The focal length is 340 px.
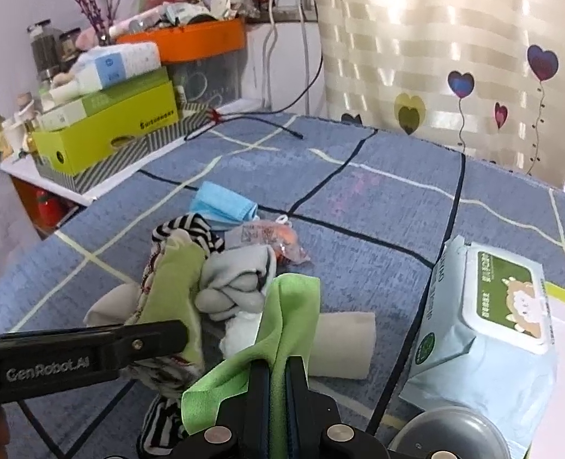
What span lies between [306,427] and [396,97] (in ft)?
1.957

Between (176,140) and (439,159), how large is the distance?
1.527 feet

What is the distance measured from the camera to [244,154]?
1.635 feet

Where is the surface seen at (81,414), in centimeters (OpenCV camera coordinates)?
(-15.1, 13.2, 18.8)

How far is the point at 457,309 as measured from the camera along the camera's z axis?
0.183 metres

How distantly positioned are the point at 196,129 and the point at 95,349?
1.954ft

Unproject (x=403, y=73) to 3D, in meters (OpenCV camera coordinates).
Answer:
(0.211, -0.283, 0.521)

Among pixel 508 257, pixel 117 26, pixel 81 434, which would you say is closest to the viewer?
pixel 81 434

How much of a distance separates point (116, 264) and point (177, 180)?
0.167 metres

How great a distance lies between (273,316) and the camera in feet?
0.430

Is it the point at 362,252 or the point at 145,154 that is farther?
the point at 145,154

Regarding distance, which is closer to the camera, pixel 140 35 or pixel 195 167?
pixel 195 167

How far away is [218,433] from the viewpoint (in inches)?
2.80

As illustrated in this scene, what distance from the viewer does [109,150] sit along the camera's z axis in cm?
54.5

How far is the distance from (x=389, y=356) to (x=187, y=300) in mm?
149

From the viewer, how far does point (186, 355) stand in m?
0.170

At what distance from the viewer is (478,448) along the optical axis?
0.391 feet

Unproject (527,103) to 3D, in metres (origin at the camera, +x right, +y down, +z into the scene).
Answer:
(0.443, -0.251, 0.464)

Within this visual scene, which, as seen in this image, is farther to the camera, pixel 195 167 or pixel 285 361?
pixel 195 167

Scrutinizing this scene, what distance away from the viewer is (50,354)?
87 mm

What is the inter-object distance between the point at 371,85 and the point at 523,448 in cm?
59.3

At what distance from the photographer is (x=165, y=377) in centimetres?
16.6

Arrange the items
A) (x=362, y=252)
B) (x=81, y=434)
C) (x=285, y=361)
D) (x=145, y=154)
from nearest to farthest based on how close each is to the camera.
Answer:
(x=285, y=361) → (x=81, y=434) → (x=362, y=252) → (x=145, y=154)
